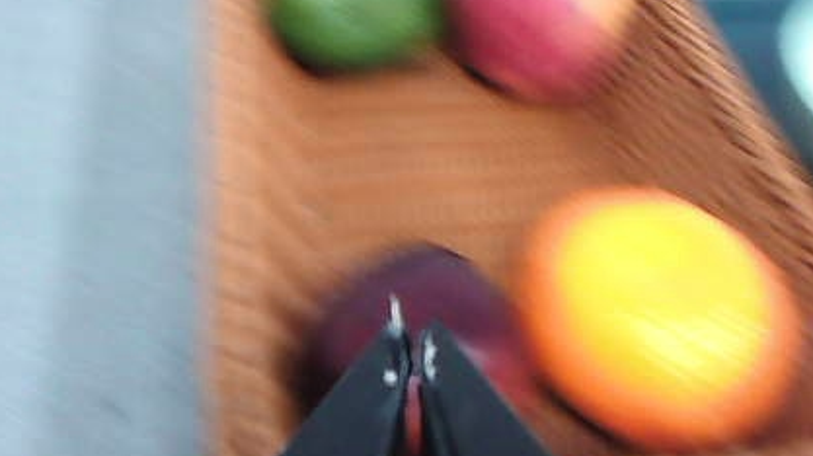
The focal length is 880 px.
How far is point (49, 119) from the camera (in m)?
0.39
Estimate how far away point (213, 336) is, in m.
0.24
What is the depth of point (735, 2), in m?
0.48
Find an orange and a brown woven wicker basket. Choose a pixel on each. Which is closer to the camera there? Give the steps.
Orange: pixel (658, 318), depth ≈ 24.9 cm
Brown woven wicker basket: pixel (338, 170), depth ≈ 36.1 cm
Compare the depths: 24.9 < 36.1
Closer to the camera: orange
